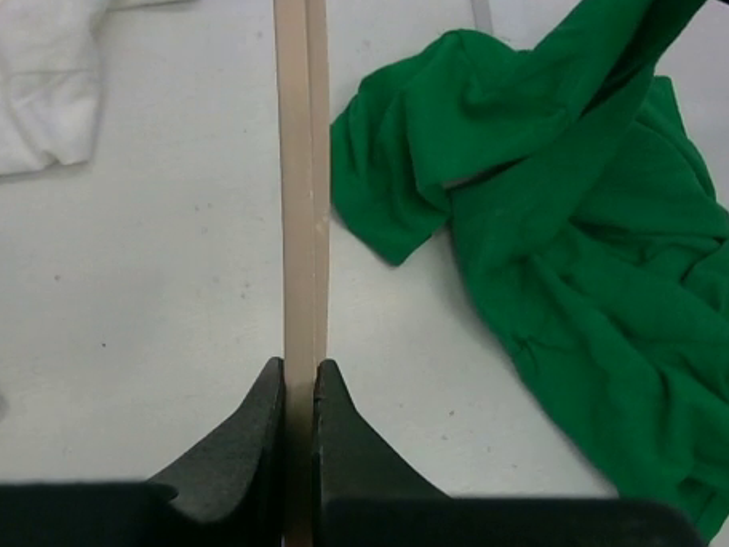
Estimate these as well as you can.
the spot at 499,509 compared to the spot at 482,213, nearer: spot at 499,509
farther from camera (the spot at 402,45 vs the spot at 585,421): spot at 402,45
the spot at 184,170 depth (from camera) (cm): 37.3
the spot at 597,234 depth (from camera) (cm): 42.0
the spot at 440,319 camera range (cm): 39.8
